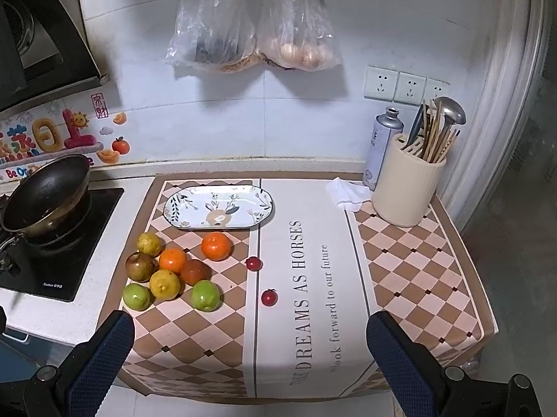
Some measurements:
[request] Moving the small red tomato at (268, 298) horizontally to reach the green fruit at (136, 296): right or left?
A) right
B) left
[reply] B) left
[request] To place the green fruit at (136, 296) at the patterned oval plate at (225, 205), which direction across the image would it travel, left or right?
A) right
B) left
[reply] A) right
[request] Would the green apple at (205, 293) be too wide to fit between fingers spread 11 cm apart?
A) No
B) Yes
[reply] A) No
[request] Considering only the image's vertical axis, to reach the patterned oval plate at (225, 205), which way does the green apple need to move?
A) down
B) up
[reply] B) up
